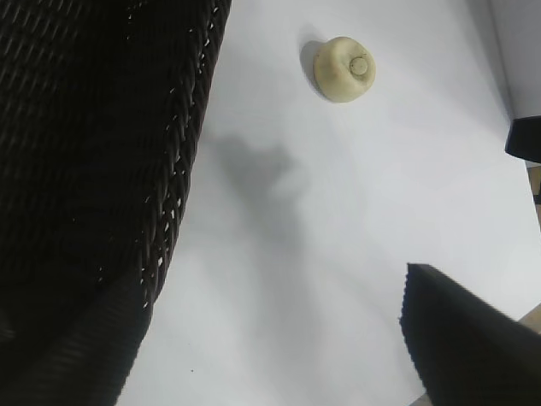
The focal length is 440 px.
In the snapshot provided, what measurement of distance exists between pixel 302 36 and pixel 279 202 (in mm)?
193

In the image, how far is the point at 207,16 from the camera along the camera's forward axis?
26.6cm

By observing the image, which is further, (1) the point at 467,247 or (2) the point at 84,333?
(1) the point at 467,247

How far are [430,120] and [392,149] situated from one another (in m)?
0.104

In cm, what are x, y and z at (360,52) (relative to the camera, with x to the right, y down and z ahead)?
(9.9, -16.7, 48.5)

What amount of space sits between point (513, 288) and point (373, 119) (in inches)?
14.67

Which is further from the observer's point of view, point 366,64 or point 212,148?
point 366,64

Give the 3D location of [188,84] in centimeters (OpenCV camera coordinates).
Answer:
(-4.7, -6.8, 25.3)

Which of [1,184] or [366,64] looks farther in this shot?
[366,64]

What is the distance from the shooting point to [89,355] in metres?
0.089

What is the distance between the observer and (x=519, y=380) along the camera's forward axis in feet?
0.238

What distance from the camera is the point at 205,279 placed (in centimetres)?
37.7

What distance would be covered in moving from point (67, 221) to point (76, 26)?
14.0 cm

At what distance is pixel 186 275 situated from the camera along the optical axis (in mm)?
367

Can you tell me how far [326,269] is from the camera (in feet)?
1.512

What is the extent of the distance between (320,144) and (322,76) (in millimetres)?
74

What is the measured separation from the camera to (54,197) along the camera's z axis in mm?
289

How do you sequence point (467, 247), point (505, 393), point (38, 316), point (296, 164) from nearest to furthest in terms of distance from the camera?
point (505, 393) < point (38, 316) < point (296, 164) < point (467, 247)

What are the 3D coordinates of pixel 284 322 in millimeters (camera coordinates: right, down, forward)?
(13, 113, 420)

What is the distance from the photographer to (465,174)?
0.651m

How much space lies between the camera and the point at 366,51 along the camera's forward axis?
49.1 centimetres

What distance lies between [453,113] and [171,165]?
1.782ft

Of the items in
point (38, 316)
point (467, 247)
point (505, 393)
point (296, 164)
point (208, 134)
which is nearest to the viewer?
point (505, 393)
